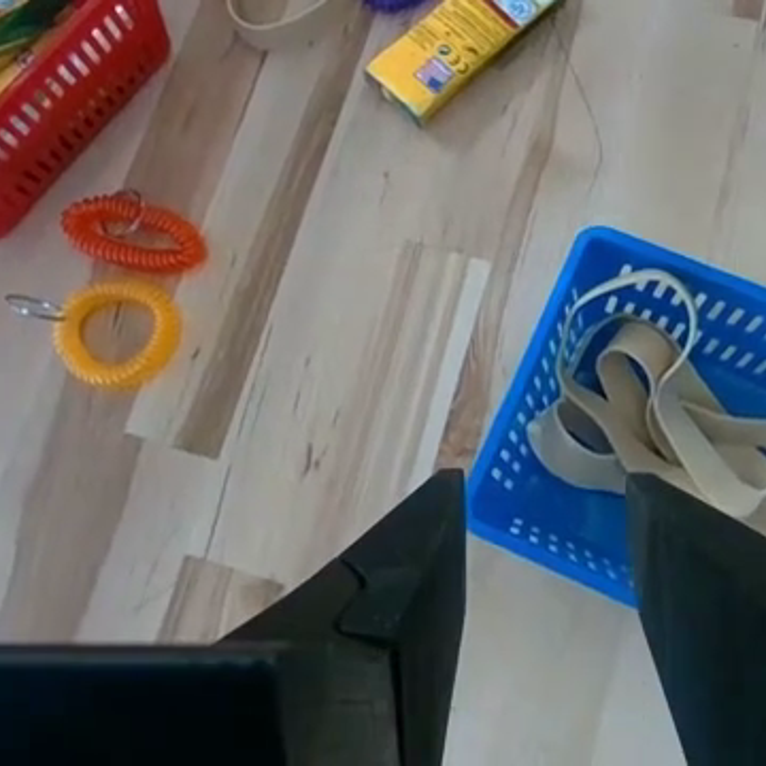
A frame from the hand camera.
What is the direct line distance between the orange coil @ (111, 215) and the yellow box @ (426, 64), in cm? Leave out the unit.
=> 15.6
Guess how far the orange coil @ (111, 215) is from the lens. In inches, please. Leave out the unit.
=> 12.1
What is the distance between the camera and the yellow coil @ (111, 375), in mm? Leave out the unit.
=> 292
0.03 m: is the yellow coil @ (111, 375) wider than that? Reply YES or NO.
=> YES
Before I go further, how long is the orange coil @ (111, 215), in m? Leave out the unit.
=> 0.065
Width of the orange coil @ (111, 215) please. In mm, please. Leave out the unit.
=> 31
